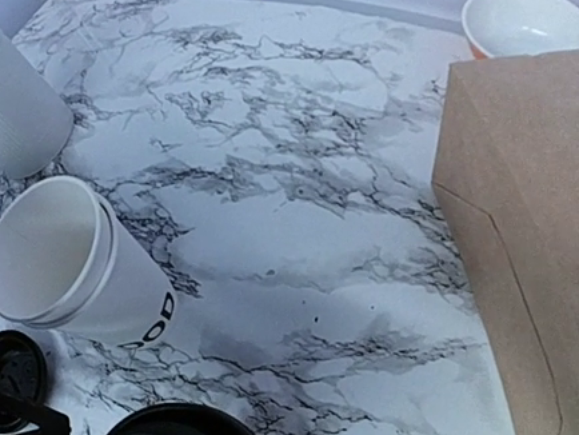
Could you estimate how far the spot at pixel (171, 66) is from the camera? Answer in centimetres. About 46.5 cm from the camera.
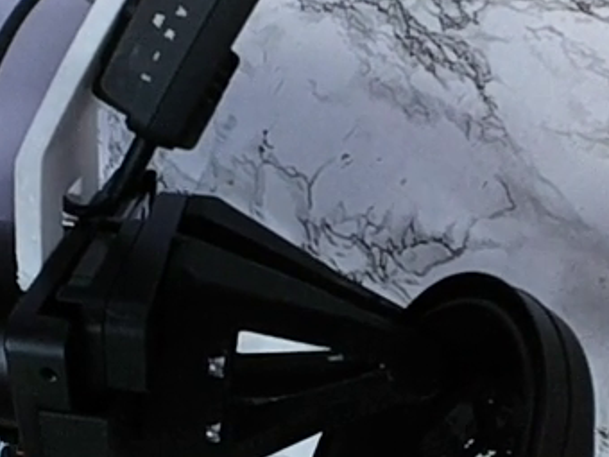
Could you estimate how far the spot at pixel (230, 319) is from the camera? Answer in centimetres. About 13.9 cm from the camera.
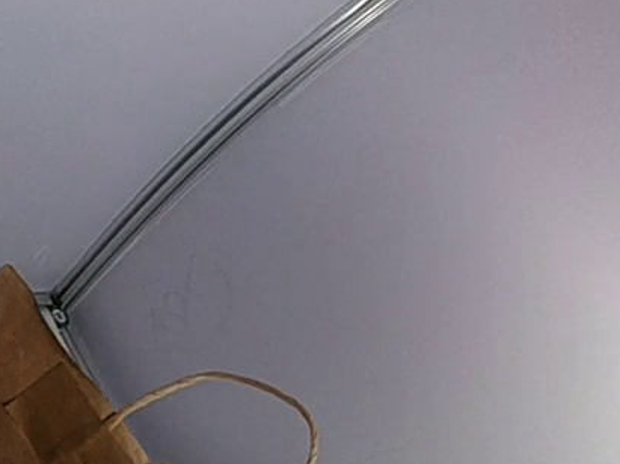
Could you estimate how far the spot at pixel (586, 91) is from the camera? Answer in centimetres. About 54.2 cm from the camera.
